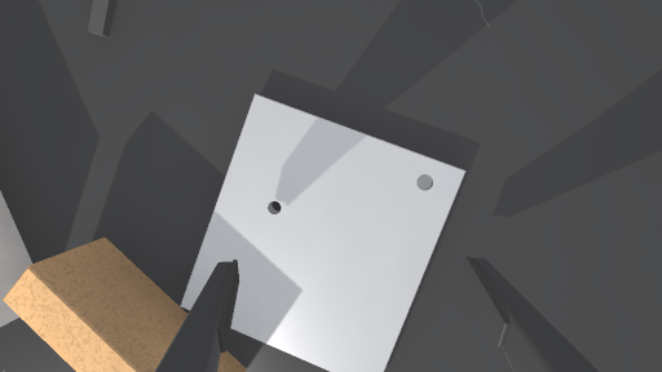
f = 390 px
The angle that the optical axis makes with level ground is 83 deg.
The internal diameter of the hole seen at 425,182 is 8 millimeters.
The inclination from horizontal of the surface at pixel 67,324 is 0 deg.
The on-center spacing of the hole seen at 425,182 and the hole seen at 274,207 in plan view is 76 millimeters.
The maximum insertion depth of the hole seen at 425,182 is 5 millimeters.
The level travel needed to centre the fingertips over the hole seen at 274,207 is 46 millimeters.
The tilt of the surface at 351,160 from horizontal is 0 deg.
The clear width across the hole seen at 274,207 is 7 millimeters.
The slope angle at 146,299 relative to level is 90 deg.
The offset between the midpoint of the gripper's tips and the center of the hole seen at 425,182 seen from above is 51 millimeters.
